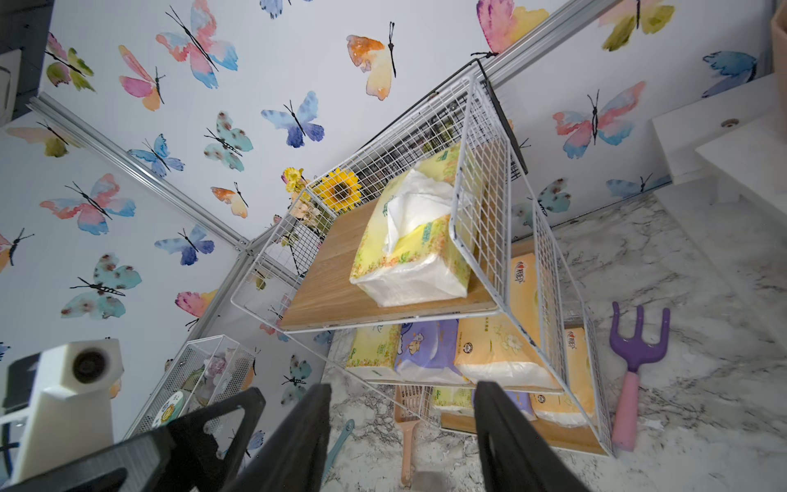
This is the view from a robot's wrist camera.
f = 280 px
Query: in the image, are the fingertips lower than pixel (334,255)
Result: Yes.
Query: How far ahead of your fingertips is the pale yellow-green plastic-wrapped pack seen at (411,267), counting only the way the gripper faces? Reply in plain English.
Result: Along the tool axis, the pale yellow-green plastic-wrapped pack seen at (411,267) sits beyond the tool tip by 9.6 cm.
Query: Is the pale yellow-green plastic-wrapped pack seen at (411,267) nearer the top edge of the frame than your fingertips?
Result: Yes.
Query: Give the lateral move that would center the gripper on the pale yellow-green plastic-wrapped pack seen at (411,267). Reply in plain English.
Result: The left-right offset of the pale yellow-green plastic-wrapped pack seen at (411,267) with respect to the end effector is 0.9 cm right.
